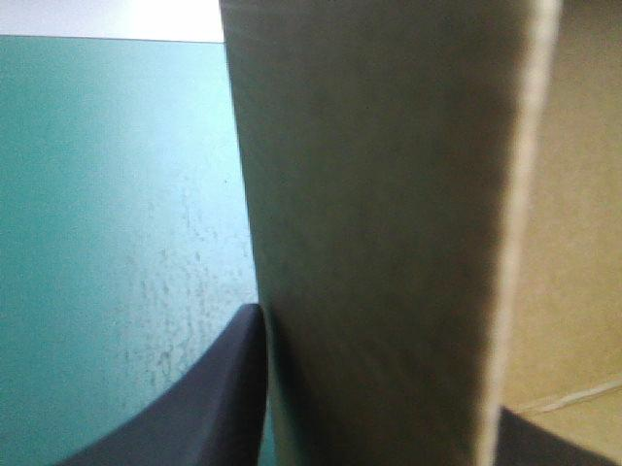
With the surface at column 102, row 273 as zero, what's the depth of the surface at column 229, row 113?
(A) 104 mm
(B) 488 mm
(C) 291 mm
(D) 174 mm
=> (A) 104 mm
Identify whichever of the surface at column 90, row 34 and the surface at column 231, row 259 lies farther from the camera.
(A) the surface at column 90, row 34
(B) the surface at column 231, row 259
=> (A) the surface at column 90, row 34
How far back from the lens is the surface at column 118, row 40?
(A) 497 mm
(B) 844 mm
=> (A) 497 mm
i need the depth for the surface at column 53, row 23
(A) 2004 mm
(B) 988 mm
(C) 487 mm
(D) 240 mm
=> (C) 487 mm
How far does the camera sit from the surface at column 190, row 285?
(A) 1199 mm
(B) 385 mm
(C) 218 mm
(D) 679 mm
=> (B) 385 mm
